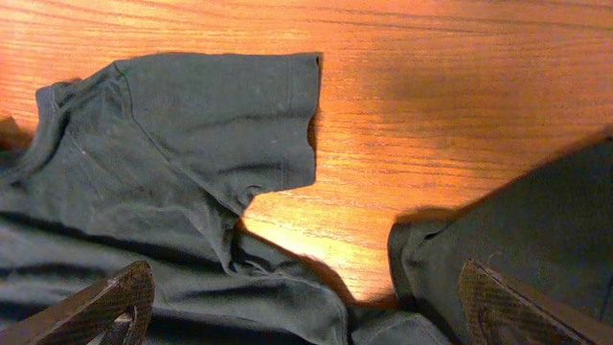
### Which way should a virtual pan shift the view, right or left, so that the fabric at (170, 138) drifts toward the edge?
Right

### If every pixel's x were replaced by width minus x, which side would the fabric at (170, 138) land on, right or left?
Right

